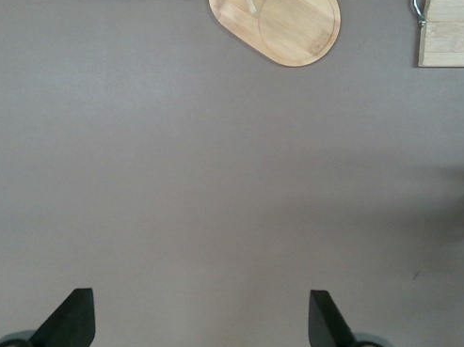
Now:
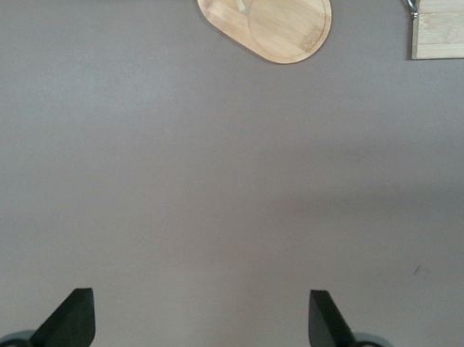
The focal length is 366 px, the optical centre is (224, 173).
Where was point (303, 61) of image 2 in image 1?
[311, 65]
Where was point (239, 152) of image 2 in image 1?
[244, 152]
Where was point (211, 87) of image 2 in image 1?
[219, 87]
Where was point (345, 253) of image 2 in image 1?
[346, 256]
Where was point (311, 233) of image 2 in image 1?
[312, 235]
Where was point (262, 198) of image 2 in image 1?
[265, 198]
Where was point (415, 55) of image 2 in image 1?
[421, 63]
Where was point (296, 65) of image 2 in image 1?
[303, 68]
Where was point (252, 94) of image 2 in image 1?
[259, 95]
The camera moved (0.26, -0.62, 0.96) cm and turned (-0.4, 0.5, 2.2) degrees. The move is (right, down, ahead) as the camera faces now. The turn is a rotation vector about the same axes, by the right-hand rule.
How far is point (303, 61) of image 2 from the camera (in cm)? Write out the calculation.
Same point in image 1: (311, 65)
Lens distortion: small
Without the rotation = (311, 65) rotated by (0.4, -0.5, -2.2) degrees = (304, 59)
Parallax in y = 59 − 61 = -2 px, too small to triangulate
Estimated depth ≈ 58.3 cm
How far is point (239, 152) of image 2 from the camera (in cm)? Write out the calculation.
Same point in image 1: (244, 152)
Lens distortion: small
Without the rotation = (244, 152) rotated by (0.4, -0.5, -2.2) degrees = (240, 149)
Parallax in y = 149 − 152 = -3 px, too small to triangulate
Estimated depth ≈ 61.1 cm
